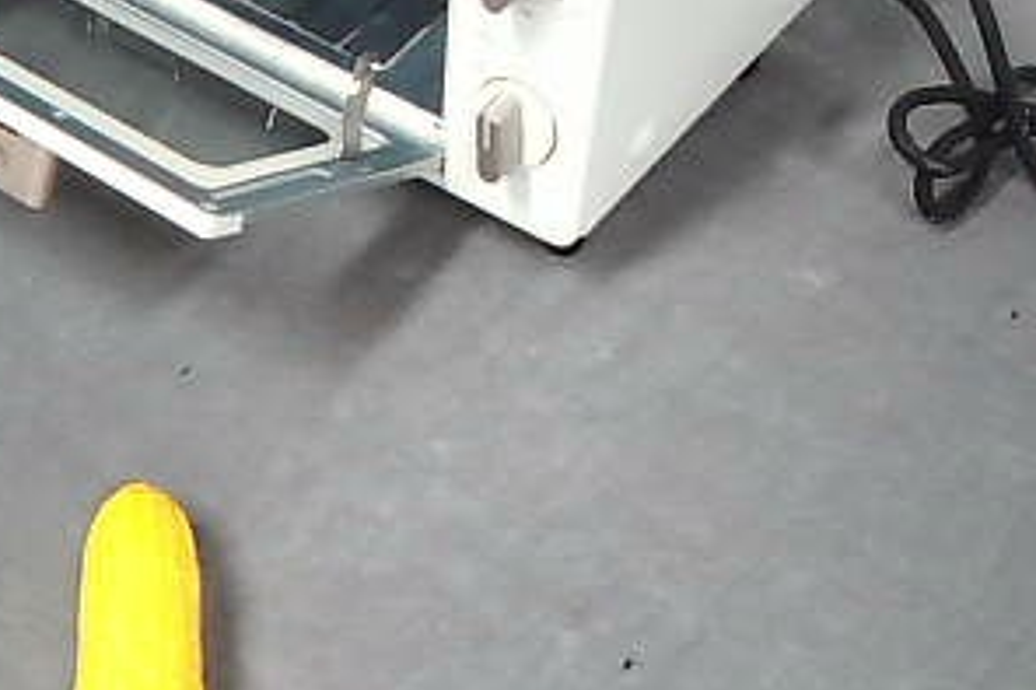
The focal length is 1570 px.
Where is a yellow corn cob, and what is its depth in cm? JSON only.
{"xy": [138, 677], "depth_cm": 51.4}
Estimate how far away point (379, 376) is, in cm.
63.4
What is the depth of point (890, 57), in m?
0.73
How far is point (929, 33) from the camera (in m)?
0.70
